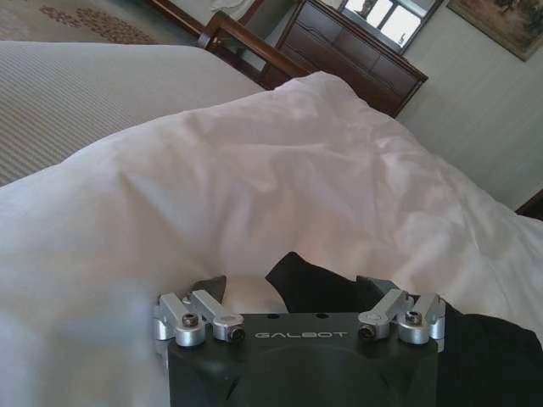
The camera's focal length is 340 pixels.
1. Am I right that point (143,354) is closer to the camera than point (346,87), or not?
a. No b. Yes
b. Yes
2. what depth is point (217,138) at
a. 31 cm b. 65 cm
a. 31 cm
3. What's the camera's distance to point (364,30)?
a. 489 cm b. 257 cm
b. 257 cm
